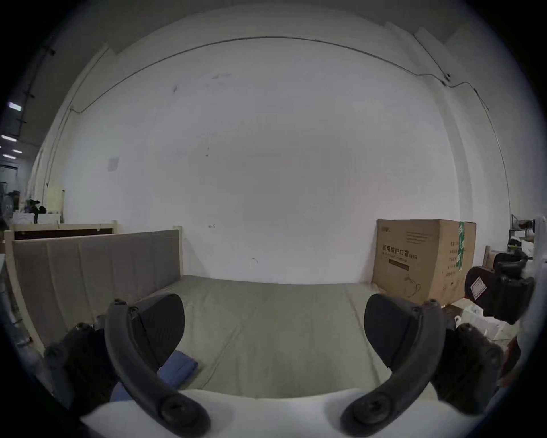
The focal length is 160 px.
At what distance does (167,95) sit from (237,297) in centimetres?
204.0

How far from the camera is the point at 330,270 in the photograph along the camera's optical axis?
1112 mm

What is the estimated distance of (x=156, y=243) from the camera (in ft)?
2.693

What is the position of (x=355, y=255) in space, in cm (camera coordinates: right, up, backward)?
(61.7, -27.1, -110.9)

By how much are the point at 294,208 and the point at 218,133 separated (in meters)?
0.852

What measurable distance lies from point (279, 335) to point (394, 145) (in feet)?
5.311

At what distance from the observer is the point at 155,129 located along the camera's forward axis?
3.789ft

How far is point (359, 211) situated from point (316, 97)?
3.344ft

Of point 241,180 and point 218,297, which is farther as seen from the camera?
point 241,180

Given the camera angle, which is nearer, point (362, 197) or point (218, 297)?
point (218, 297)

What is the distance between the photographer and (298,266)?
111.8cm

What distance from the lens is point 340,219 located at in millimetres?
1112

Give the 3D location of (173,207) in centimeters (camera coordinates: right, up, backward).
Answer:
(-80.6, 9.9, -114.5)

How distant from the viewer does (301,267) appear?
43.99 inches

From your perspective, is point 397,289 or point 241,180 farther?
point 241,180

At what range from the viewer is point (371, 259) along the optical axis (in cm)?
110.4

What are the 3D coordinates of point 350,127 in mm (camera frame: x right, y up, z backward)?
(624, 752, -1091)

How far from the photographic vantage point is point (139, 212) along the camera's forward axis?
1.152 metres

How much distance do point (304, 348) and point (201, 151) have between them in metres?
1.397

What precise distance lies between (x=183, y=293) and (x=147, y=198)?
3.055 feet

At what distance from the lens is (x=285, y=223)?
3.684 ft
